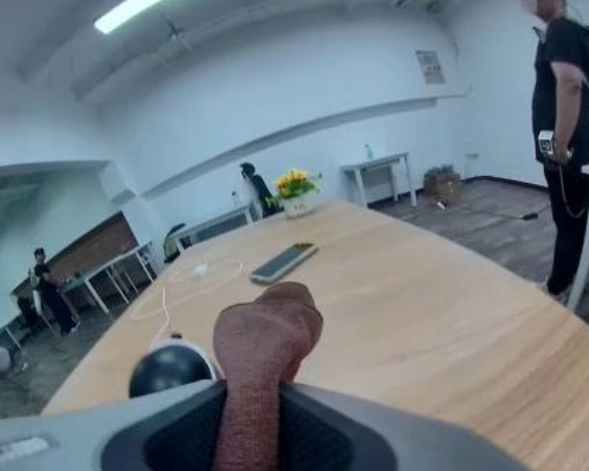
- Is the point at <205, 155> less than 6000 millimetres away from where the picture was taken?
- Yes
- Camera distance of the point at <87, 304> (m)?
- Approx. 2.944 metres
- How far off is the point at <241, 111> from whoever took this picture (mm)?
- Approx. 2721 millimetres
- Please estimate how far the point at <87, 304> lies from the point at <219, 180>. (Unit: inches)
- Approx. 149.2 inches
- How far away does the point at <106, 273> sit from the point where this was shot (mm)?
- Approx. 2852 millimetres
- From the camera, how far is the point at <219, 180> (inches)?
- Approx. 117.4 inches
